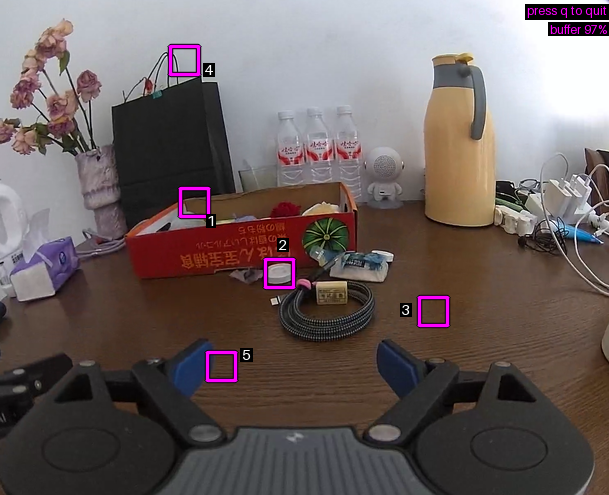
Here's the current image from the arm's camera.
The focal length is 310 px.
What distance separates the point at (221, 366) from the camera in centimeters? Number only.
23
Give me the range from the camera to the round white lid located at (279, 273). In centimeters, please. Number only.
37
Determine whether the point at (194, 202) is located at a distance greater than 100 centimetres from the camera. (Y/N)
N
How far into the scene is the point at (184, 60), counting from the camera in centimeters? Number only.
60
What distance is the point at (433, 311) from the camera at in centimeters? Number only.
28
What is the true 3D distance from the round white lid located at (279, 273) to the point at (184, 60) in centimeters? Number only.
61
